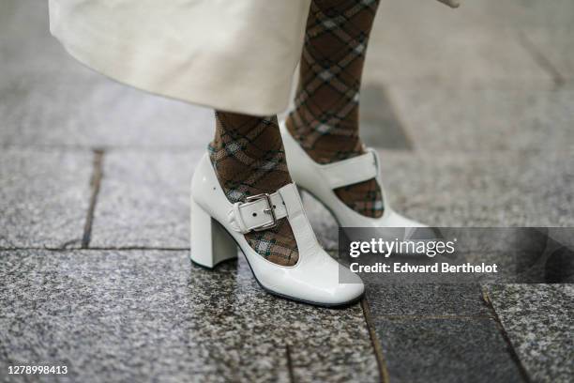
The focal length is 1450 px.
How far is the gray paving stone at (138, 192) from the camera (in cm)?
188.1
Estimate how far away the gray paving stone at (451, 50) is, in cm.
259.8
